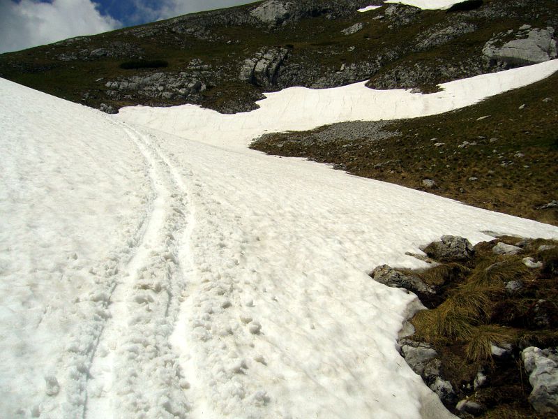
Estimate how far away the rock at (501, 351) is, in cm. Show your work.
Endpoints: (490, 351), (512, 351)
Real span ≈ 22.1 cm
Span in the image = 512 - 490 = 22 px
Focal length ≈ 560 px
Distance from the camera = focal length × real span / span in the image = 560 × 22.1 / 22 = 562.5 cm
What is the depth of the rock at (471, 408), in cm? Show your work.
Endpoints: (456, 405), (483, 411)
Real span ≈ 21.5 cm
Span in the image = √((483 - 456)² + (411 - 405)²) = 28 px
Distance from the camera = focal length × real span / span in the image = 560 × 21.5 / 28 = 430.0 cm
